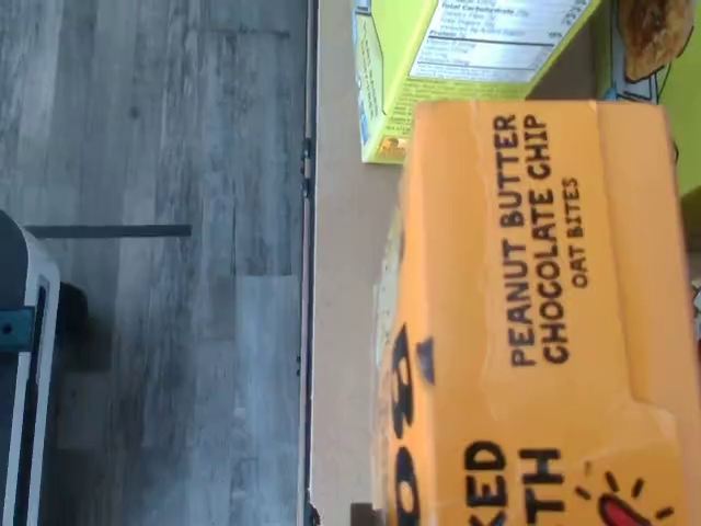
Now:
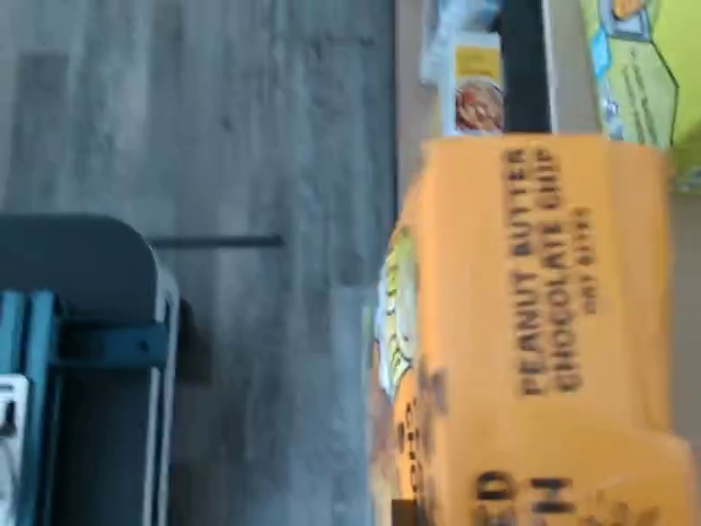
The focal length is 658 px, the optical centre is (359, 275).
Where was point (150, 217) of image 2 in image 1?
[54, 204]
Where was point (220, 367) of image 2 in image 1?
[121, 355]
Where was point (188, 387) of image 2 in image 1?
[84, 374]
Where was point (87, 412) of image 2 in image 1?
out of view
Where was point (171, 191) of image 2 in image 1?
[76, 178]
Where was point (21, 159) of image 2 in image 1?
out of view
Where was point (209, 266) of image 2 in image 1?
[111, 254]
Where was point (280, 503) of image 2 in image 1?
[178, 490]
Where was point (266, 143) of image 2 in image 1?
[176, 131]
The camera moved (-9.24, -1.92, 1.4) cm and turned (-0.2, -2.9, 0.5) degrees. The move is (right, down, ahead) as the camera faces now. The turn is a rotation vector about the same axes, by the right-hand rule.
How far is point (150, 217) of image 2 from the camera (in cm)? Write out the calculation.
Match in image 1: (54, 204)
Lens distortion: small
Without the rotation = (54, 204) rotated by (0.2, 2.9, -0.5) degrees = (93, 206)
Parallax in x = 93 - 150 = -57 px
Pixels from centre = 93 - 359 = -266 px
Depth = (focal length × move right - pixels from centre × move ahead) / parallax = (658 × (-9.24) - (-266) × 1.4) / (-57) = (-6079.92 - (-372.4)) / (-57) = -5707.52 / (-57) = 100.1 cm
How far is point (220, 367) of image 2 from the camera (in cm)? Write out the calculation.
Match in image 1: (121, 355)
Lens distortion: small
Without the rotation = (121, 355) rotated by (0.2, 2.9, -0.5) degrees = (159, 353)
Parallax in x = 159 - 220 = -61 px
Pixels from centre = 159 - 359 = -200 px
Depth = (focal length × move right - pixels from centre × move ahead) / parallax = (658 × (-9.24) - (-200) × 1.4) / (-61) = (-6079.92 - (-280)) / (-61) = -5799.92 / (-61) = 95.1 cm
